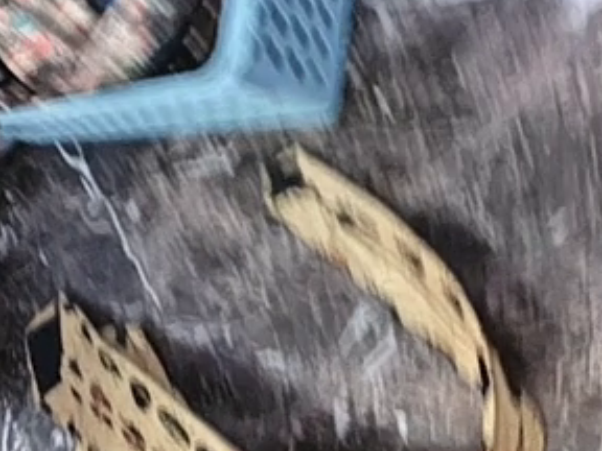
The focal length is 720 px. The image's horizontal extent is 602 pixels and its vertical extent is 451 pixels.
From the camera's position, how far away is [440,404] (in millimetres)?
279

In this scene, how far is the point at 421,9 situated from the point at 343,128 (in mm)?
65

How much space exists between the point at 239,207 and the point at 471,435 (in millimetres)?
163

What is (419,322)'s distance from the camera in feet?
0.942

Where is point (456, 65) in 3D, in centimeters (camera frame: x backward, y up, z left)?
(-29.5, 6.8, -6.6)

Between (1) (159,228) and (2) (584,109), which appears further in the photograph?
(1) (159,228)

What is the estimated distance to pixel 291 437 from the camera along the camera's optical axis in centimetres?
32.2

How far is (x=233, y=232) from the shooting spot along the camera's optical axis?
1.186 feet

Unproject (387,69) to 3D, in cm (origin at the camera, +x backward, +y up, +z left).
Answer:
(-31.7, 7.0, -3.9)

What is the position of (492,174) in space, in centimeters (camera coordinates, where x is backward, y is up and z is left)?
(-27.9, 2.0, -7.6)

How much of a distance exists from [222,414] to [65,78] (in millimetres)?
194

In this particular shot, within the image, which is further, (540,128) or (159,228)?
(159,228)

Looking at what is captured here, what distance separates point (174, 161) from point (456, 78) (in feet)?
0.571

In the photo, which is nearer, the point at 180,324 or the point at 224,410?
the point at 224,410

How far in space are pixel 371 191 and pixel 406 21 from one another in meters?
0.079

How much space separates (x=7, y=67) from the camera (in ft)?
1.240

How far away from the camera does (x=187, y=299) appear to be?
1.235 feet

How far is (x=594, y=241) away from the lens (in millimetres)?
249

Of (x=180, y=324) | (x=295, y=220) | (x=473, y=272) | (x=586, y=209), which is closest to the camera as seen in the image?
(x=586, y=209)

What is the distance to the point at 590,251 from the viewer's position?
0.817 ft

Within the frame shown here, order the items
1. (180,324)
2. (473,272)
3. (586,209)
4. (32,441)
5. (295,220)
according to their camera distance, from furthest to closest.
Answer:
(32,441) > (180,324) > (295,220) > (473,272) > (586,209)

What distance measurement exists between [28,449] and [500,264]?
354 millimetres

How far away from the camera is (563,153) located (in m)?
0.261
